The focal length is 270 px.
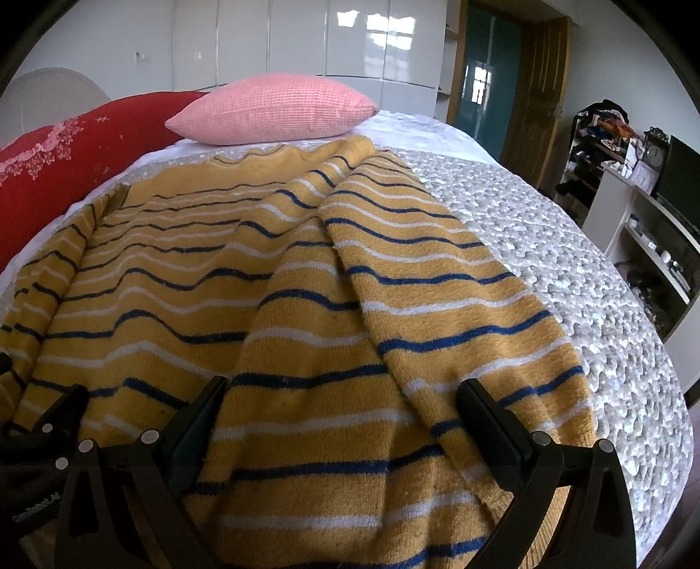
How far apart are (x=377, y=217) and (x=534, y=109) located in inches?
112.22

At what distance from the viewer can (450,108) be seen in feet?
6.228

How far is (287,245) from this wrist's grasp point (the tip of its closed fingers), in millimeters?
90

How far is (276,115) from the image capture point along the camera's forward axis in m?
0.402

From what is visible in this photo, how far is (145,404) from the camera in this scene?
8.5 cm

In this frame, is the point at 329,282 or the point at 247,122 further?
the point at 247,122

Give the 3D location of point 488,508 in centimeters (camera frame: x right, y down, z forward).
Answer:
(5.3, 7.6, 6.6)

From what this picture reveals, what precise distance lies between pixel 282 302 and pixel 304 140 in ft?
1.583

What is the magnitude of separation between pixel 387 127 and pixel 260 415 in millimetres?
837

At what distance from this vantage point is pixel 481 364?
0.375 ft

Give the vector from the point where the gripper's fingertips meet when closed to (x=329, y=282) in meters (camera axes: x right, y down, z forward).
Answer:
(-0.009, -0.046, 0.009)

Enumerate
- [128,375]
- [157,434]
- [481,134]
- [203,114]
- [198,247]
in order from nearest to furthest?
[157,434], [128,375], [198,247], [203,114], [481,134]

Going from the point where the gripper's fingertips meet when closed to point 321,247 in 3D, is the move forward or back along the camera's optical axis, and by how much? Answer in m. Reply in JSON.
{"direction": "forward", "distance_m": 0.025}

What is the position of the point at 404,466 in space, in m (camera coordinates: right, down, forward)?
(0.022, 0.060, 0.082)

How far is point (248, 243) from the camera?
164 mm

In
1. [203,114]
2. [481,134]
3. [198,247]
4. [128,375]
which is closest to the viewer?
[128,375]

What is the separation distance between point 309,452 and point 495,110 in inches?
131.34

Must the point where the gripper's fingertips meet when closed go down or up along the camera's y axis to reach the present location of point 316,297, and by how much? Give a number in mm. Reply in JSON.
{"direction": "up", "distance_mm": 38}

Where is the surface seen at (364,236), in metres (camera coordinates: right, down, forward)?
(0.012, -0.040, 0.162)

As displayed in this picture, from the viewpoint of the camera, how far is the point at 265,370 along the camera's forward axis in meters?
0.103

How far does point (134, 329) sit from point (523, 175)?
2.828 metres

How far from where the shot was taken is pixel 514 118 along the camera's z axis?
1928mm

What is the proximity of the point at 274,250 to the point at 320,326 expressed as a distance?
0.073 m

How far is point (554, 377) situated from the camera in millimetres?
108

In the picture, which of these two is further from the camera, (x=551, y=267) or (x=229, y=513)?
(x=551, y=267)

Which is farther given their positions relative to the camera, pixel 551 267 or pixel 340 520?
pixel 551 267

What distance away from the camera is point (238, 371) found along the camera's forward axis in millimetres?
101
